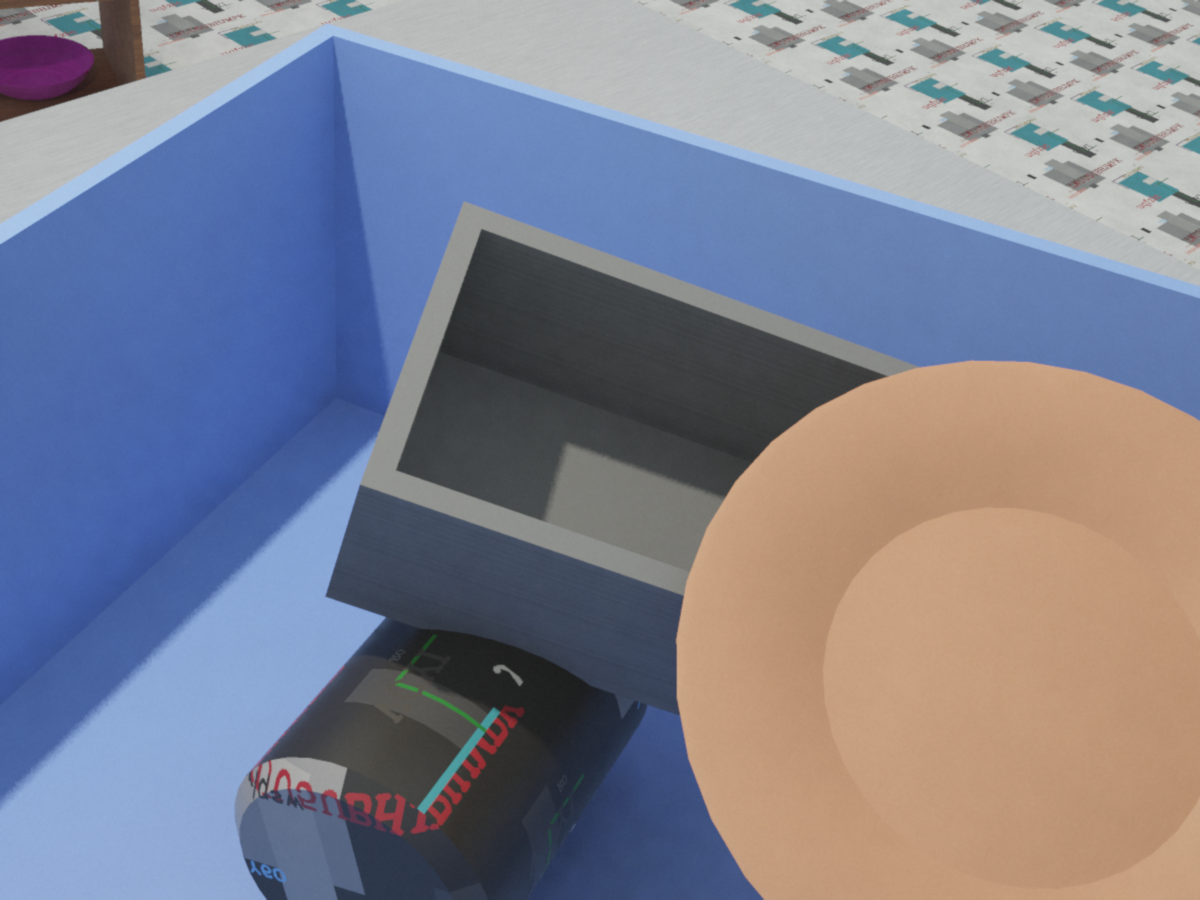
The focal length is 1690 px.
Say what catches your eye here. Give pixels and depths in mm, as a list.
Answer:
- bin (574,444): 549 mm

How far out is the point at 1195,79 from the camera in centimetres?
284.1

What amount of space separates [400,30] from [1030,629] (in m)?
0.694

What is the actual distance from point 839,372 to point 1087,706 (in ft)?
0.417

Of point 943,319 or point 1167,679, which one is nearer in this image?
point 1167,679

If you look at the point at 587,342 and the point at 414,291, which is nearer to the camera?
the point at 587,342

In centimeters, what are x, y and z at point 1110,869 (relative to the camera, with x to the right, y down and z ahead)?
(13.0, 10.7, 42.9)

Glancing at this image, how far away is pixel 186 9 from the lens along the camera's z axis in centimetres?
270.9

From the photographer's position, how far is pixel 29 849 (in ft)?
1.739

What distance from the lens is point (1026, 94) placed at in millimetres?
2735

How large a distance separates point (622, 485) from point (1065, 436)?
144mm

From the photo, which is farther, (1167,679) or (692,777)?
(692,777)

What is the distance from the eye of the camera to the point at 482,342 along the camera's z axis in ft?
1.783

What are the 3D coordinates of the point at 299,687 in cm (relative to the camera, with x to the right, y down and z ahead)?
(-10.6, 8.4, 59.4)

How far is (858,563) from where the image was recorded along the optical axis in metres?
0.463

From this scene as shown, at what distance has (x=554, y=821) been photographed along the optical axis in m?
0.490

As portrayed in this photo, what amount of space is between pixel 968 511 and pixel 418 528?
0.152 m

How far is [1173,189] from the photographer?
8.264ft
